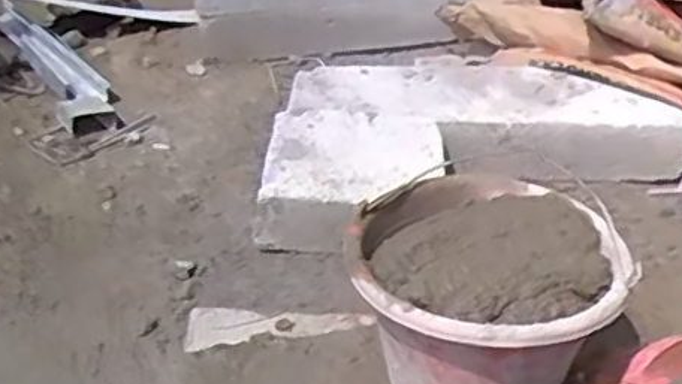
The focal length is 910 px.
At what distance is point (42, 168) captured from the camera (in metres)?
1.39

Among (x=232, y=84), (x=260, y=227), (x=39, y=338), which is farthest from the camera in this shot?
(x=232, y=84)

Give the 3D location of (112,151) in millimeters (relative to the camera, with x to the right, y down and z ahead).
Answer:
(-357, -63, 1416)

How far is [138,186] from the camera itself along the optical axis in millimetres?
1330

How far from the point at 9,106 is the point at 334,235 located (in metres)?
0.67

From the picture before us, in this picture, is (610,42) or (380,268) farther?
(610,42)

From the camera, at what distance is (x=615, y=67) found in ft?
4.49

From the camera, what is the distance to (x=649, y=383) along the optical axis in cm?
82.4

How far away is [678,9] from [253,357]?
36.07 inches

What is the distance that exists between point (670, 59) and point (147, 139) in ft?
2.70

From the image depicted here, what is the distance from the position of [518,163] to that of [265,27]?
597 mm

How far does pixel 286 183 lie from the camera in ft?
3.79

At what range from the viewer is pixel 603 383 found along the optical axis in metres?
0.84

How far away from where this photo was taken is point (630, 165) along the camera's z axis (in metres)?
1.29

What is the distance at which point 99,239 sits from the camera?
1.23 metres

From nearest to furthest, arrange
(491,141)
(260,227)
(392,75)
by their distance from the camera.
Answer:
(260,227) < (491,141) < (392,75)

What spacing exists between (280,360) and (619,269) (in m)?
0.34

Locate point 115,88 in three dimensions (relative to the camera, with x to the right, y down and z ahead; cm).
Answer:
(-39.2, -18.0, 157.7)

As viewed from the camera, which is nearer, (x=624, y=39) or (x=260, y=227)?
(x=260, y=227)

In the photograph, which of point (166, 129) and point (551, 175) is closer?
point (551, 175)

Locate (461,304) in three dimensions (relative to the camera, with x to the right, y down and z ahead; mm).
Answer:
(98, 91, 737)

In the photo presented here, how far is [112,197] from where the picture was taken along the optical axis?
1309 millimetres

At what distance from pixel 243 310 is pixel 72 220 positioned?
1.098 ft
